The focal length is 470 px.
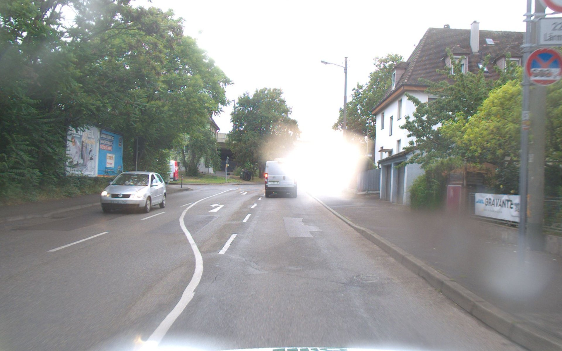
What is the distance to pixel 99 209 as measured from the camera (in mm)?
18379

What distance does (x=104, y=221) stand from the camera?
1453 cm

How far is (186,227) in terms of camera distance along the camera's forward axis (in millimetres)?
13259

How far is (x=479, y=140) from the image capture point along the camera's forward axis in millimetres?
12453

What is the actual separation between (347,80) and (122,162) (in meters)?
17.8

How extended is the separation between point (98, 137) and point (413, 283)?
2199cm

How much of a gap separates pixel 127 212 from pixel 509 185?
499 inches

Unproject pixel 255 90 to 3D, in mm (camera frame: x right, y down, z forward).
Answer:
(-4693, -12493, 75106)

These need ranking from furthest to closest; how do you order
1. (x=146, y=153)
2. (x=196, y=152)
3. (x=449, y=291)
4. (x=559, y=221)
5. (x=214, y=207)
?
1. (x=196, y=152)
2. (x=146, y=153)
3. (x=214, y=207)
4. (x=559, y=221)
5. (x=449, y=291)

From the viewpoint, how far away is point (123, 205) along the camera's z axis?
17.3m

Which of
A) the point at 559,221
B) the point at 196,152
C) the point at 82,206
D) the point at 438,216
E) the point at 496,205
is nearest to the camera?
the point at 559,221

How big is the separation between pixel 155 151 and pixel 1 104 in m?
16.6

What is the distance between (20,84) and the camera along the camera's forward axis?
15309 millimetres

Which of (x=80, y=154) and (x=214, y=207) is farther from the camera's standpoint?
(x=80, y=154)

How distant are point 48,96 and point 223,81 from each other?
44.5 ft

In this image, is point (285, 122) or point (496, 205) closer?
point (496, 205)

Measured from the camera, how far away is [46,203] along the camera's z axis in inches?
691

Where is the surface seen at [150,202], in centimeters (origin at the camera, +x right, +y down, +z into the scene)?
(-502, 106, 1760)

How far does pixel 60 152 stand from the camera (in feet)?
63.5

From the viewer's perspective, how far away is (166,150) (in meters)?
34.2

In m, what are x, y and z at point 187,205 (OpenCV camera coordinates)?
(-4.50, 1.42, 21.68)

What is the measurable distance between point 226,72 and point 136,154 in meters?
8.90

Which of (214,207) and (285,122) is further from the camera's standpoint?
(285,122)
